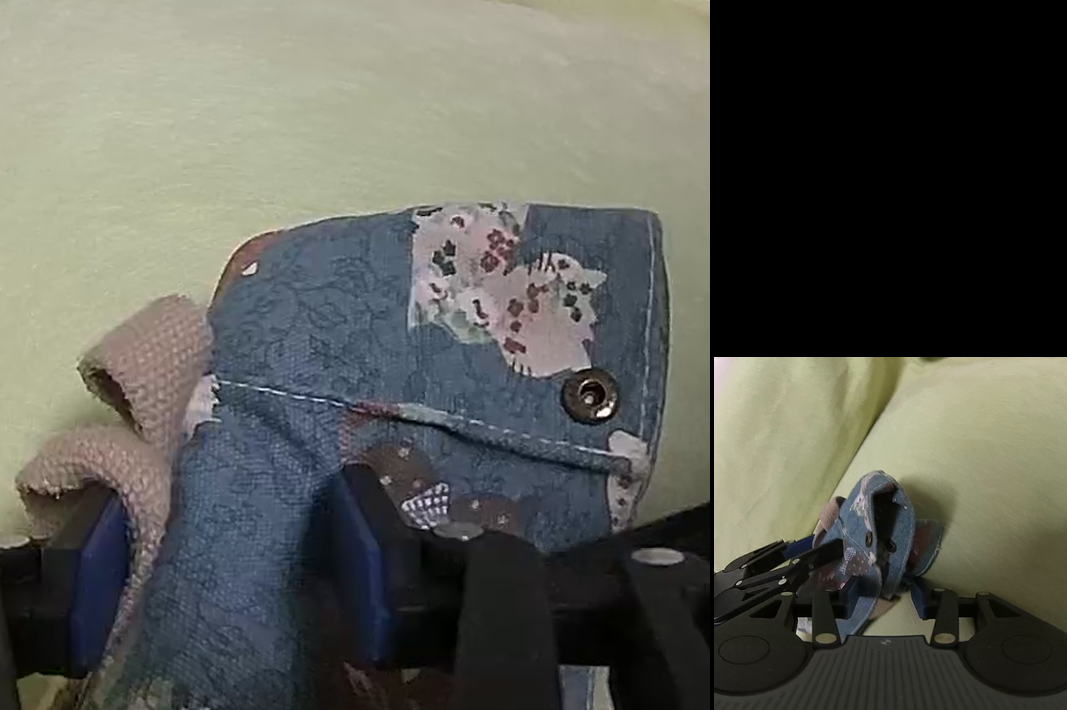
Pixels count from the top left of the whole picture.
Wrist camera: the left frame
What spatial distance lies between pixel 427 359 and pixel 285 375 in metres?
0.028

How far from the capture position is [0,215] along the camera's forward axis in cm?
27.3

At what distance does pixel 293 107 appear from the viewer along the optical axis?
326 millimetres

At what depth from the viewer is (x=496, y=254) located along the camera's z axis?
7.50 inches

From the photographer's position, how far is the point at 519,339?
0.182 metres

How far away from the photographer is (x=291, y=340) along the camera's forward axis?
0.582 ft

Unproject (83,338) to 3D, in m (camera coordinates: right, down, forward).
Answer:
(-0.074, -0.004, 0.244)

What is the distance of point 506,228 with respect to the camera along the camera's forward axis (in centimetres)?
19.3

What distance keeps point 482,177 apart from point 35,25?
19.6cm

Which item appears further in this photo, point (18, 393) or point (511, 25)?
point (511, 25)

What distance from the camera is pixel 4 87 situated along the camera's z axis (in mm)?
320

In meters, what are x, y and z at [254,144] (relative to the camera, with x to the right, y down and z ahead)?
(-0.034, -0.072, 0.308)

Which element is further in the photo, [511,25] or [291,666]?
[511,25]

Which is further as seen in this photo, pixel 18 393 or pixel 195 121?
pixel 195 121

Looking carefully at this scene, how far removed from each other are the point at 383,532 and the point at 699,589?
0.044 m

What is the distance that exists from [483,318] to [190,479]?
0.067 metres

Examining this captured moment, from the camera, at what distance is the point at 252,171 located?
0.298m

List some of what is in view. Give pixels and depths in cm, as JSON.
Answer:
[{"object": "metal snap", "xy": [583, 394], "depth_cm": 17.7}, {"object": "small folded shopping bag", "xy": [436, 347], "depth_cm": 18.0}, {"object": "yellow-green sofa seat", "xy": [117, 77], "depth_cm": 32.8}]
